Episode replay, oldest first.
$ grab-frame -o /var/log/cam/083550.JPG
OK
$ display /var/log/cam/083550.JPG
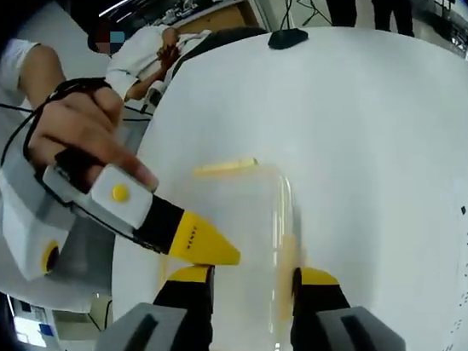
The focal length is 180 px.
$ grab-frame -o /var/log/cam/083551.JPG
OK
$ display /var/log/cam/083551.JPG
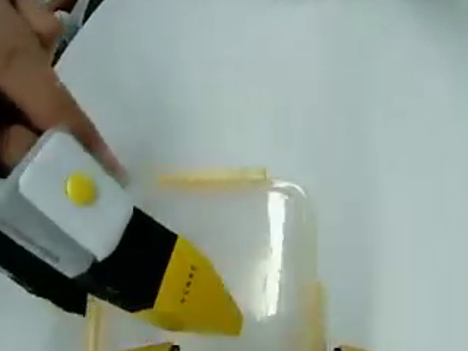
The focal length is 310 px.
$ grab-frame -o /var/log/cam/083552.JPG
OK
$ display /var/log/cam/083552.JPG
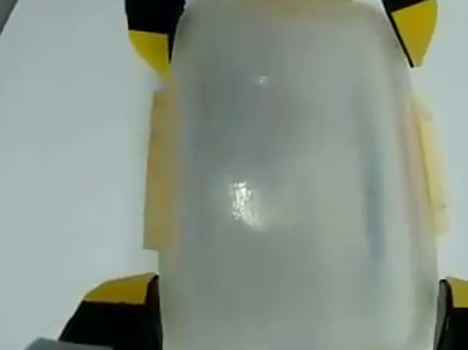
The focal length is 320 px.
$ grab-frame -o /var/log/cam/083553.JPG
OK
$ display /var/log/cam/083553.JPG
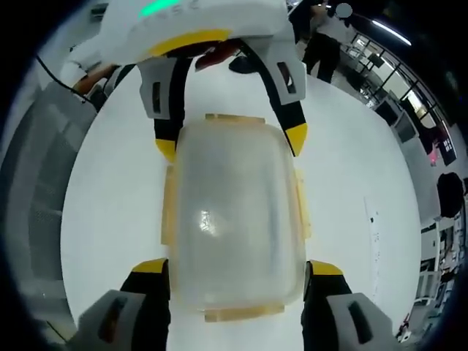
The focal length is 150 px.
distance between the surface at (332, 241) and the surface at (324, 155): 6 inches.
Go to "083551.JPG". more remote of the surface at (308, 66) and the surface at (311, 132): The surface at (308, 66).
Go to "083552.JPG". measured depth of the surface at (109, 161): 8 inches.
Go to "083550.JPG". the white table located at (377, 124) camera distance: 7 inches.
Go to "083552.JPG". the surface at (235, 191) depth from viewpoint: 6 inches.
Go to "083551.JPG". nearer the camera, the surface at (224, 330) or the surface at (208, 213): The surface at (224, 330).
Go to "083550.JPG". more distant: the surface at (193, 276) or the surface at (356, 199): The surface at (356, 199).
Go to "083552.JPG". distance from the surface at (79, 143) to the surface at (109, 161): 1 inch.
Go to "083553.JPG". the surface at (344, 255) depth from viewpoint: 7 inches.
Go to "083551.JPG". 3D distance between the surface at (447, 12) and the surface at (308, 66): 11 inches.
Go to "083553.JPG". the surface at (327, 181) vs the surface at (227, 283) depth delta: 4 inches.
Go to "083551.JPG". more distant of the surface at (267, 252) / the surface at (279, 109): The surface at (279, 109).
